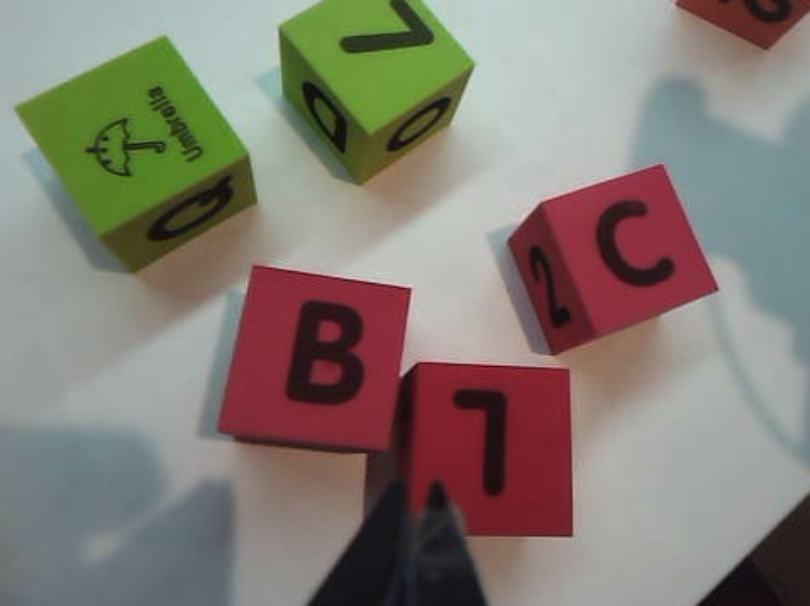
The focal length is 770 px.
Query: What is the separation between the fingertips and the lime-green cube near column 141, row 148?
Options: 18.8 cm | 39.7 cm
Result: 18.8 cm
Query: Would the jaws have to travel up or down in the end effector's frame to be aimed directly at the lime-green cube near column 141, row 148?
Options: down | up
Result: down
